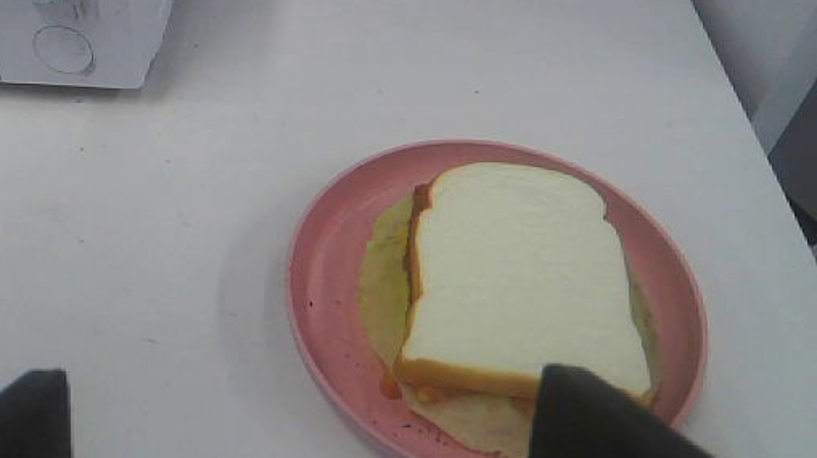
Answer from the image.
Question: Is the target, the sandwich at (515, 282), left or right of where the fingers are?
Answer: Right.

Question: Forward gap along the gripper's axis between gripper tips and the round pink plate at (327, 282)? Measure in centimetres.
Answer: Approximately 28.9 centimetres.

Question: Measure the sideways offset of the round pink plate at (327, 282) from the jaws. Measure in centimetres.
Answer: Right by 1.9 centimetres.

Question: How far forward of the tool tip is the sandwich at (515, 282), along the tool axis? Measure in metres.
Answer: Approximately 0.239 metres.

